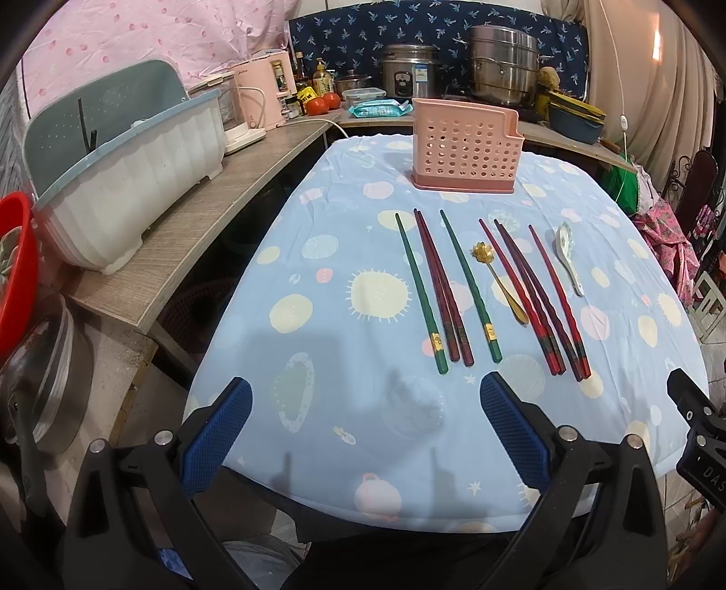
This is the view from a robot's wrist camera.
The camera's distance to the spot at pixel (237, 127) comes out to 582 mm.
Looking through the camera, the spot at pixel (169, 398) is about 325 mm away.
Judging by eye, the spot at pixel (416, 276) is 303 mm from the camera.
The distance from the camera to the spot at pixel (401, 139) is 610 mm.
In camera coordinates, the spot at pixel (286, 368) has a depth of 240 mm.
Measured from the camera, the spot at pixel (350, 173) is 481 mm away.
